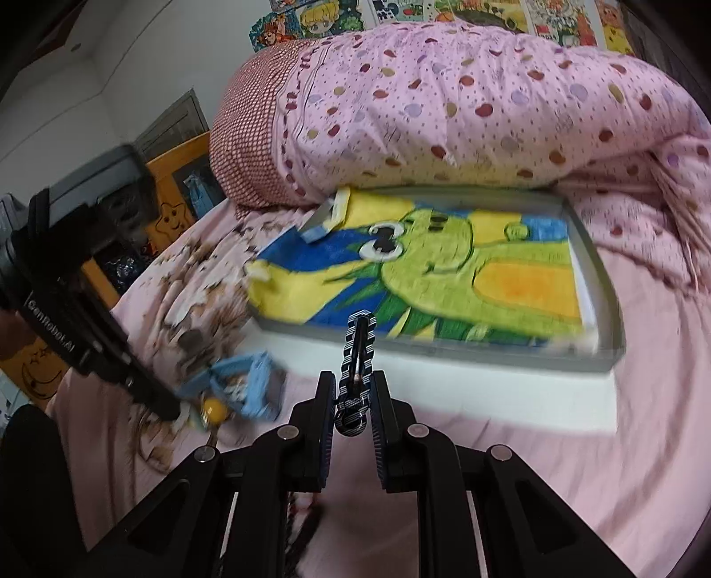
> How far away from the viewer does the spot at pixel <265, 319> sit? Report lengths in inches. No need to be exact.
10 inches.
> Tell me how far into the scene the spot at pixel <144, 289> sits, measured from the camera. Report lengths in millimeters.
The spot at pixel <144, 289> sits about 387 millimeters away.
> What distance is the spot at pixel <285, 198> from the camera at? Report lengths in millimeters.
I'd estimate 444 millimeters.
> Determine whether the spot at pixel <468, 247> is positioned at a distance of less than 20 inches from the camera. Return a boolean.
True
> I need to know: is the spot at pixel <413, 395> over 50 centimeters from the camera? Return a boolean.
False
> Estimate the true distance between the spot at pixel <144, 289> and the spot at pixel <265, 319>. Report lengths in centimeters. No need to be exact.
Straight line: 32 centimeters.
